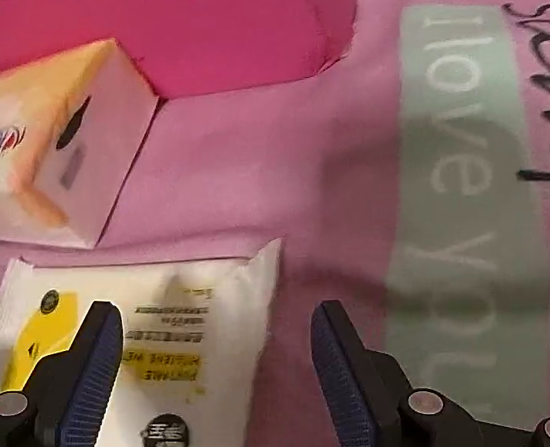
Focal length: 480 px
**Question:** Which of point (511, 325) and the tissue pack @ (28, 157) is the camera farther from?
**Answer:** the tissue pack @ (28, 157)

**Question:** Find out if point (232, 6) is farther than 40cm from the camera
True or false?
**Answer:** false

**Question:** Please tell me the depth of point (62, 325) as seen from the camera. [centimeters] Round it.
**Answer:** 16cm

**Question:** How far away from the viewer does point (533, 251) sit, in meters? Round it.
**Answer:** 0.13m

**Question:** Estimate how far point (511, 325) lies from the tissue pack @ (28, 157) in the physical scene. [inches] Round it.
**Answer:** 7in

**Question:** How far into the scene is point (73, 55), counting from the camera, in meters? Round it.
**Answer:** 0.19m

